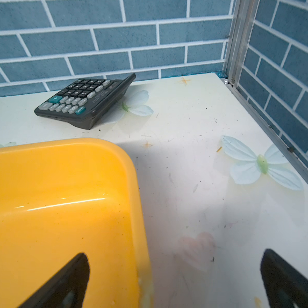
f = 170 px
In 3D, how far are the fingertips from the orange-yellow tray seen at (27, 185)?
6.5 inches
